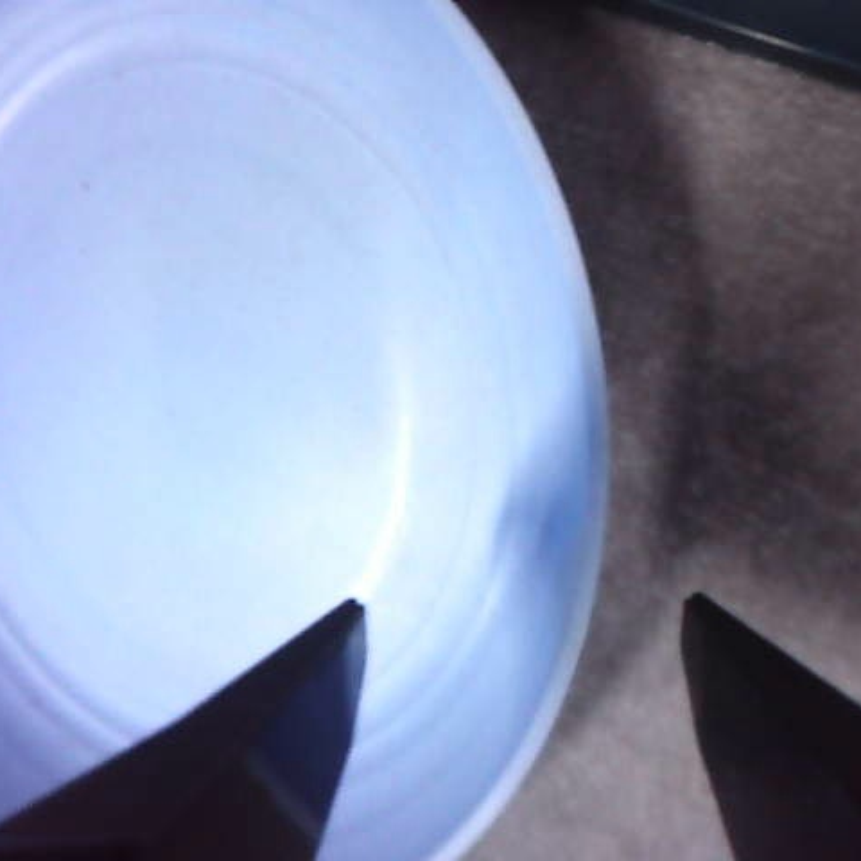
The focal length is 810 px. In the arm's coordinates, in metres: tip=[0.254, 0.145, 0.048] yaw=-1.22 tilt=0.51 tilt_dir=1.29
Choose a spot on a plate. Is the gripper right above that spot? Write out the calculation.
Plate: pixel (201, 359)
Going straight down, the gripper lands at: (535, 615)
Error right in the picture ≈ -0.075 m
Error up in the picture ≈ 0.039 m
Picture right, in the arm's axes = (cos(yaw), sin(yaw)) = (cos(-1.22), sin(-1.22)) = (0.344, -0.939)
Picture up, in the arm's axes = (-sin(yaw), cos(yaw)) = (0.939, 0.344)
Move = error right × picture right + error up × picture up = -0.075 × (0.344, -0.939) + 0.039 × (0.939, 0.344) = (0.011, 0.084) m
Goal = tip + move = (0.254, 0.145) + (0.011, 0.084) = (0.265, 0.229) m
Distance to move = √(0.011² + 0.084²) = 0.085 m
Lined up (within 0.02 m)? 0.085 ≥ 0.02, so no
